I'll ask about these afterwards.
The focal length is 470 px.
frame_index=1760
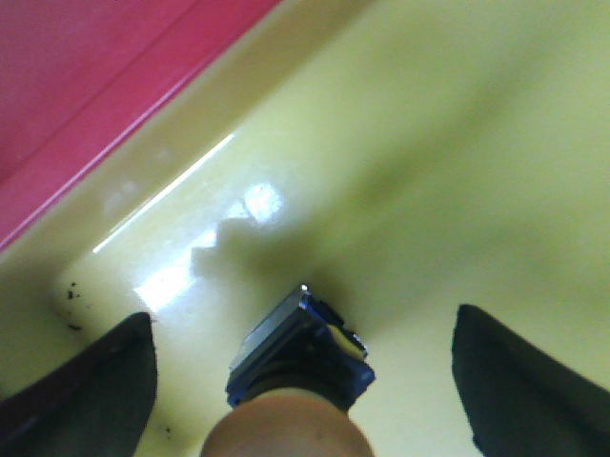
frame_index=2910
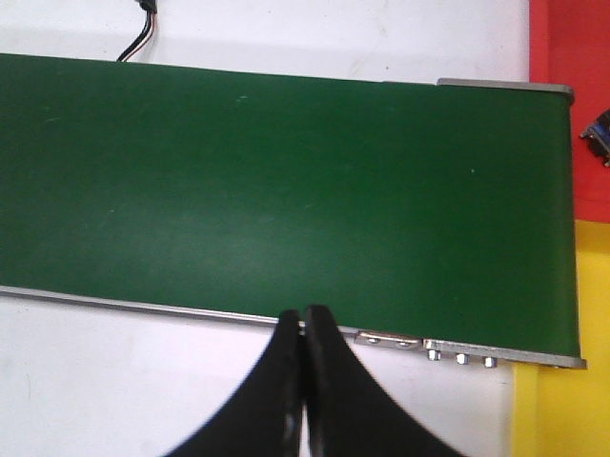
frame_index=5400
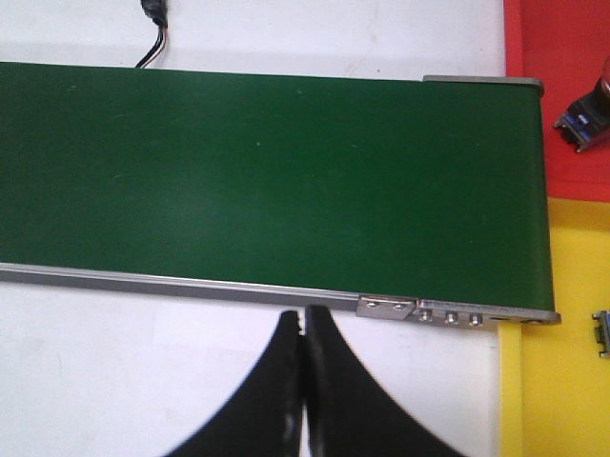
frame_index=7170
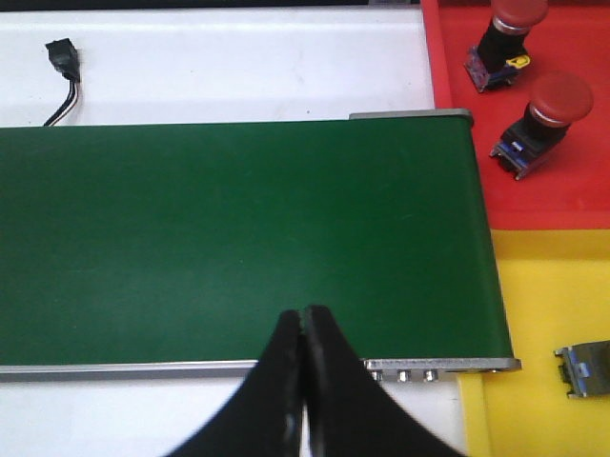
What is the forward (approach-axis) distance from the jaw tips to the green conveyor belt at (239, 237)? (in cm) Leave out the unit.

15.4

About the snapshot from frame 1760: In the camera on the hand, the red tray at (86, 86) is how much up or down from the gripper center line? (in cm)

up: 5.6

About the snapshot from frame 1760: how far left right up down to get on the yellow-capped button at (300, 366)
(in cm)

left: 0.3; down: 1.6

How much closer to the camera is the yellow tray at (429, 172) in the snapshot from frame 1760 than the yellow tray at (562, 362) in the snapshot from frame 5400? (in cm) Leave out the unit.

15.6

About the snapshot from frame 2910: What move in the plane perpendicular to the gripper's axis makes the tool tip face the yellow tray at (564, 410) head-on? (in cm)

right: 15.6; down: 14.0

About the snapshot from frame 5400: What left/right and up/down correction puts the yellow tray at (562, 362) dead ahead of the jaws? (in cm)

right: 17.2; down: 13.3

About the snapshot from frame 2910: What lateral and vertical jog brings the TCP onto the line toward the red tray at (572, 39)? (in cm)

right: 20.5; up: 7.2

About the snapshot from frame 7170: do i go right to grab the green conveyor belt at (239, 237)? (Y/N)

N

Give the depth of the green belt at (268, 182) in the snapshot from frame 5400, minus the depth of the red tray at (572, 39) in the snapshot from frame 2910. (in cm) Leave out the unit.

-6.2

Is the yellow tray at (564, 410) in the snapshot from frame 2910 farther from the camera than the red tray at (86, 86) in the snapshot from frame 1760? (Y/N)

Y

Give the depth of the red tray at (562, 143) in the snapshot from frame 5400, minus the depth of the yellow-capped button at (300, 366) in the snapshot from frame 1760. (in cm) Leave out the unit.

24.2

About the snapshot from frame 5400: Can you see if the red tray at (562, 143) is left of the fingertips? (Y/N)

N

